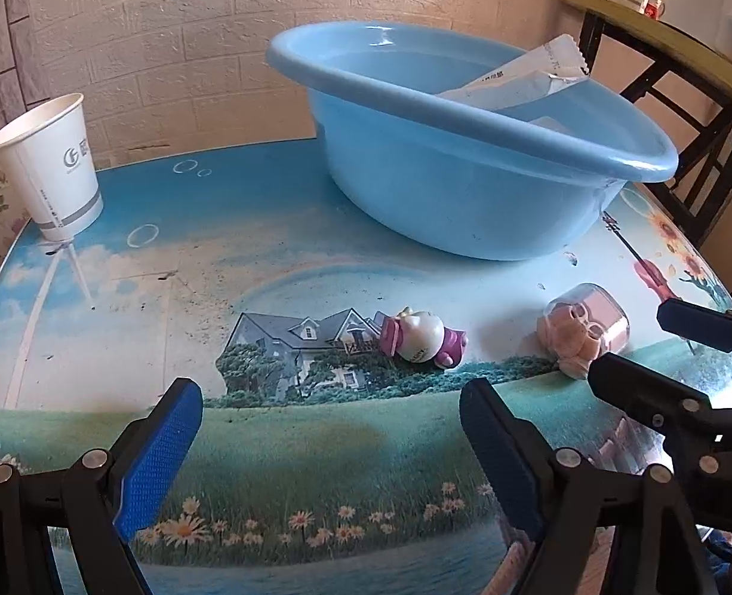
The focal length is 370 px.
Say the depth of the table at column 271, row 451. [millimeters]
125
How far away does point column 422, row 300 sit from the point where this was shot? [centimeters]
18
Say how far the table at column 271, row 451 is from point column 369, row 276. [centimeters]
10
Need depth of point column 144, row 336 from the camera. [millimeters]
149
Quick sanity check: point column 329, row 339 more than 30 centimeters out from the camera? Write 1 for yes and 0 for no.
0
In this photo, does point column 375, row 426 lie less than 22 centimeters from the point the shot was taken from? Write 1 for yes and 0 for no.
1
